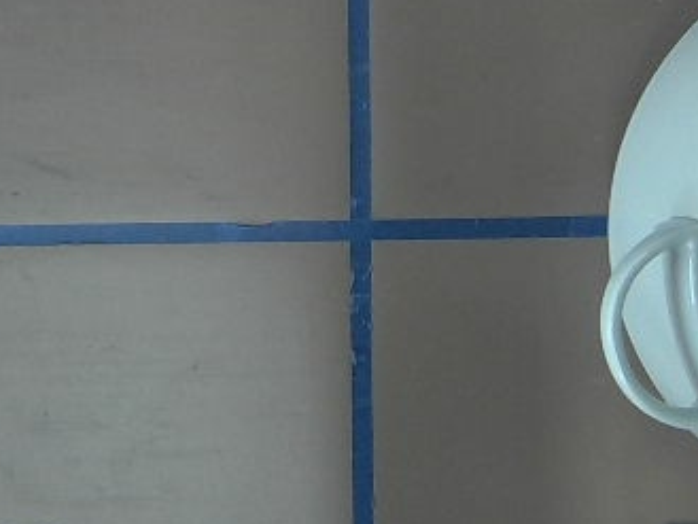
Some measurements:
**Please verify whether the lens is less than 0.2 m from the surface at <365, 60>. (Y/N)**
N

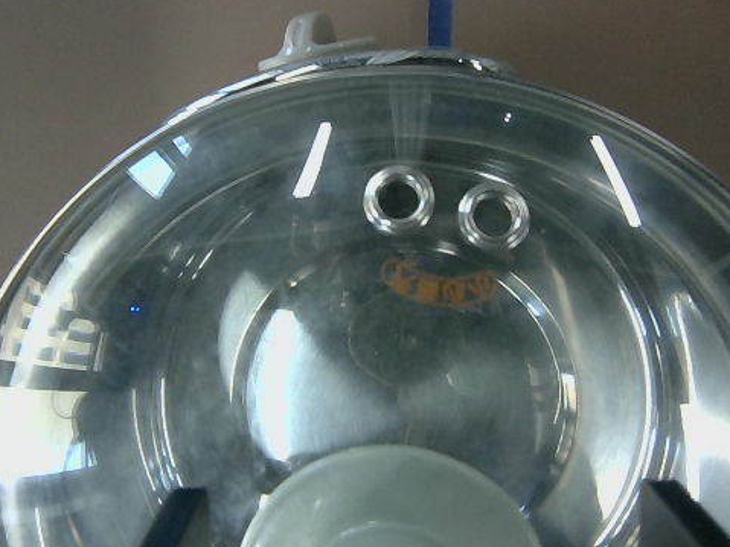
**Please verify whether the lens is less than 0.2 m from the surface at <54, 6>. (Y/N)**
N

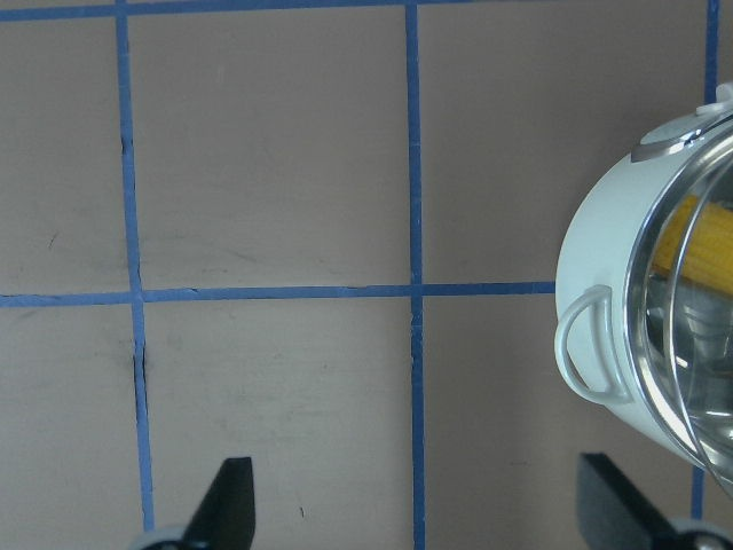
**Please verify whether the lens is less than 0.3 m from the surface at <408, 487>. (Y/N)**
N

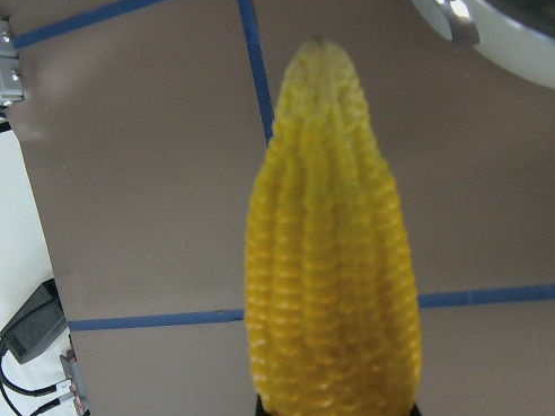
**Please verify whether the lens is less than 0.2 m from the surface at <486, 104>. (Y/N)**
N

